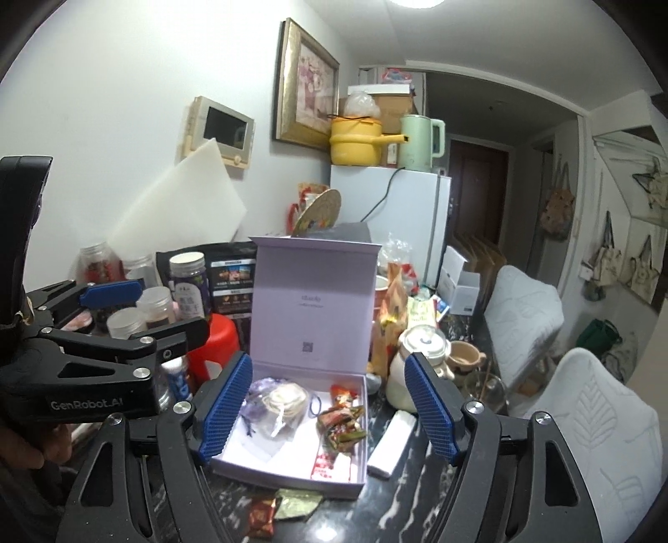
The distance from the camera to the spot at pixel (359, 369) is 0.448m.
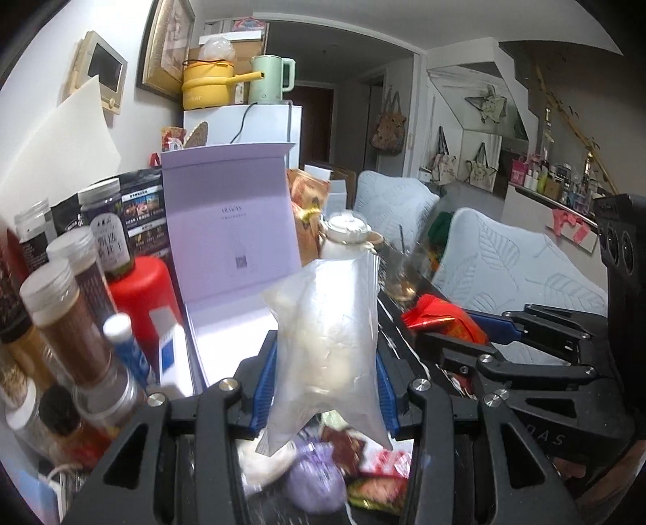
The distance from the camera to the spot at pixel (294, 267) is 0.448m.
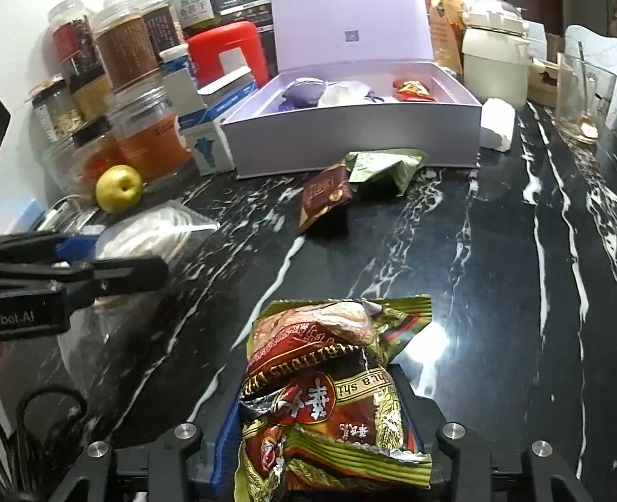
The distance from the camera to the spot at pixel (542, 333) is 0.120m.
